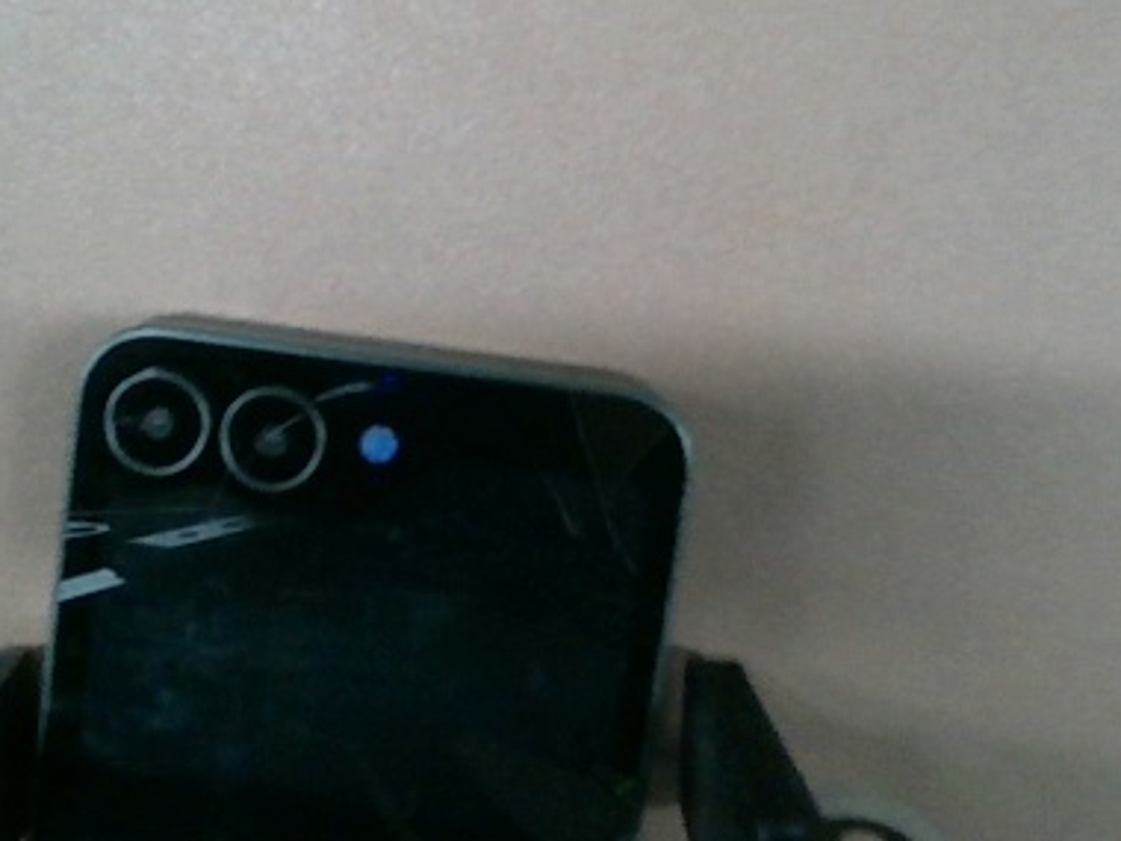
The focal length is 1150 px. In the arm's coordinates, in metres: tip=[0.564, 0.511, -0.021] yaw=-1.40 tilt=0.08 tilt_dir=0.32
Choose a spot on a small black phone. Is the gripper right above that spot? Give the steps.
Small black phone: at (352, 671)
Going straight down, the gripper lands at: (371, 691)
Error right in the image ~ 0.001 m
Error up in the image ~ 0.015 m
Image right, in the arm's axes = (cos(yaw), sin(yaw)) = (cos(-1.40), sin(-1.40)) = (0.170, -0.985)
Image up, in the arm's axes = (-sin(yaw), cos(yaw)) = (0.985, 0.170)
Move = error right * image right + error up * image up = 0.001 * (0.170, -0.985) + 0.015 * (0.985, 0.170) = (0.015, 0.002) m
New position = tip + move = (0.564, 0.511) + (0.015, 0.002) = (0.579, 0.513) m
Length of the move = sqrt(0.015**2 + 0.002**2) = 0.015 m
Lined up (within 0.02 m)? 0.015 < 0.02, so yes
